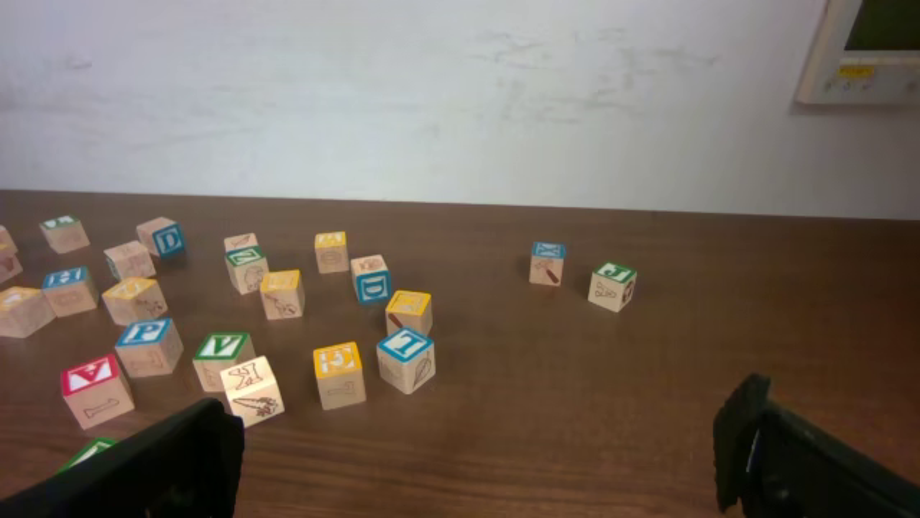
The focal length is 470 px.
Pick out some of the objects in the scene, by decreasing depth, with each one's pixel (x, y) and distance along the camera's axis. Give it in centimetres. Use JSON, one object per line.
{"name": "wooden alphabet block", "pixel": [63, 233], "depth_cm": 51.8}
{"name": "wooden alphabet block", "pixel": [163, 238], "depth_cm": 50.4}
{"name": "white framed monitor", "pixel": [863, 52], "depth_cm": 49.6}
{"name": "wooden alphabet block", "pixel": [331, 249], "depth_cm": 47.0}
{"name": "wooden alphabet block", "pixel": [132, 259], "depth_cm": 45.9}
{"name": "wooden alphabet block", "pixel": [546, 261], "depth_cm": 44.6}
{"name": "wooden alphabet block", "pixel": [246, 266], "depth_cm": 44.3}
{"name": "wooden alphabet block", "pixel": [371, 276], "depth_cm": 42.6}
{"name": "wooden alphabet block", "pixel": [68, 292], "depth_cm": 41.2}
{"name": "wooden alphabet block", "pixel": [613, 285], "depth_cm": 40.7}
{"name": "wooden alphabet block", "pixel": [282, 294], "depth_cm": 40.3}
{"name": "wooden alphabet block", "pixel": [132, 300], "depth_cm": 39.1}
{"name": "wooden alphabet block", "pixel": [406, 308], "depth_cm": 36.9}
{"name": "wooden alphabet block", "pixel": [154, 347], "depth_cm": 34.0}
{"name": "wooden alphabet block", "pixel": [219, 351], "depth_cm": 33.2}
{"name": "wooden alphabet block", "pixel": [406, 359], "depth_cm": 31.8}
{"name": "wooden alphabet block", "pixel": [338, 369], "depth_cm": 31.1}
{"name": "wooden alphabet block", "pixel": [97, 392], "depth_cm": 30.4}
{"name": "wooden alphabet block", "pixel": [252, 389], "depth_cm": 29.9}

